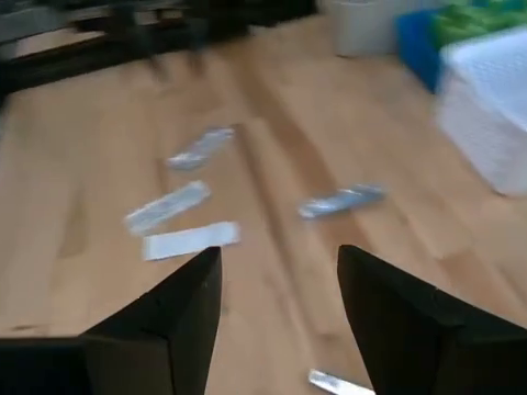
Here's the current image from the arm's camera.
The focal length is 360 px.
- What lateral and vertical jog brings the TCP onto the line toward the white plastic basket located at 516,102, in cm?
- 30.2 cm right and 1.4 cm up in the gripper frame.
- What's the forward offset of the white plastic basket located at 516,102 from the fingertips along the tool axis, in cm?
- Estimated 33.3 cm.
